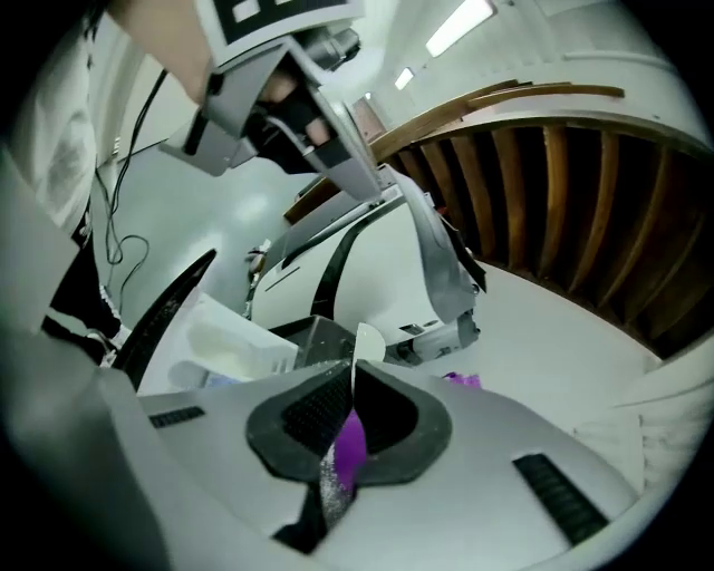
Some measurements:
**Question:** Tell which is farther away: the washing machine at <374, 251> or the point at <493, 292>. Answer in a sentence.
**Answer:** Checking the washing machine at <374, 251> against the point at <493, 292>, the farther from the camera turns out to be the point at <493, 292>.

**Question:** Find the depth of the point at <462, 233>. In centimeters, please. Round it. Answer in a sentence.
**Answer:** From the viewpoint of this photo, the point at <462, 233> is 151 cm away.

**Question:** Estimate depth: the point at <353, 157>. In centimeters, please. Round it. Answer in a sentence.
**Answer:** Along the camera's viewing axis, the point at <353, 157> is 9 cm out.

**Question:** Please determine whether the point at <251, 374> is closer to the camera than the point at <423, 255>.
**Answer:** Yep.

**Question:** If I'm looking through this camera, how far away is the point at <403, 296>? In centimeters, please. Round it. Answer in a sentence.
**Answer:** Relative to the camera, the point at <403, 296> sits at a depth of 42 cm.

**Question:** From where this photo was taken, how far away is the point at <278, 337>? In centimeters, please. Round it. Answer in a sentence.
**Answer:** Relative to the camera, the point at <278, 337> sits at a depth of 21 cm.

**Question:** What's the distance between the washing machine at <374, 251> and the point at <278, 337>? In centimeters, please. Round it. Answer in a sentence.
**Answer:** A straight line from the washing machine at <374, 251> to the point at <278, 337> would be 33 cm long.

